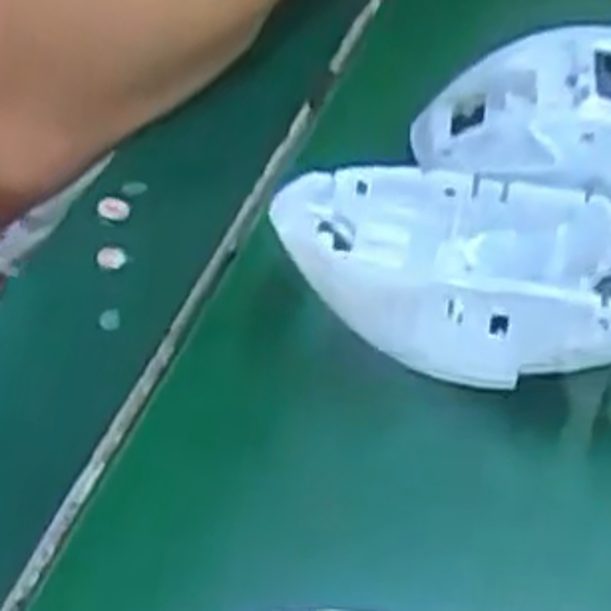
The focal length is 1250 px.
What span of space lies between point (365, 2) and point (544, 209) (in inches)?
5.80

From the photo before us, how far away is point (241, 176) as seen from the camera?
0.427 meters

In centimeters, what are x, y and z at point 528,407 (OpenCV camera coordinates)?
(6.3, 2.9, 34.9)

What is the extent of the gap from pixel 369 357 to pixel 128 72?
0.128m

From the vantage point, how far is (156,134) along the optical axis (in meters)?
0.458

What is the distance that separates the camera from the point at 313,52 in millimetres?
460

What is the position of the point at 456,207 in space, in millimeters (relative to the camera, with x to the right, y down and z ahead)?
(46, -30, 383)

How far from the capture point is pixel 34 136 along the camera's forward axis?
407mm

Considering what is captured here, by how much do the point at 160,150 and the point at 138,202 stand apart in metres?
0.028

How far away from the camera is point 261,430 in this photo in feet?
1.204

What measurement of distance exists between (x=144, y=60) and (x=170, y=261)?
2.51 inches

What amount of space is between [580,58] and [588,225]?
69mm

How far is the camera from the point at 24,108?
0.406 meters

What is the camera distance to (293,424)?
0.365 m

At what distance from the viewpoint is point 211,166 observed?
1.416 feet

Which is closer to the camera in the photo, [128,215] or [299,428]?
[299,428]

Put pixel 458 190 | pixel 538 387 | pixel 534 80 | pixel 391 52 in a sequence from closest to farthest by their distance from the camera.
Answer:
pixel 538 387 < pixel 458 190 < pixel 534 80 < pixel 391 52

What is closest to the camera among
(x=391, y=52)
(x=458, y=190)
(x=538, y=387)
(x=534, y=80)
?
(x=538, y=387)

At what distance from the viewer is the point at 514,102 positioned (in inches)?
16.23

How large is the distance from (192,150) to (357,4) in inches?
3.55

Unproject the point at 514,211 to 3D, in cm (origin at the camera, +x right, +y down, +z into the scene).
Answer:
(6.3, -2.8, 37.9)

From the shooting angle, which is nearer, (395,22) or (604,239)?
(604,239)
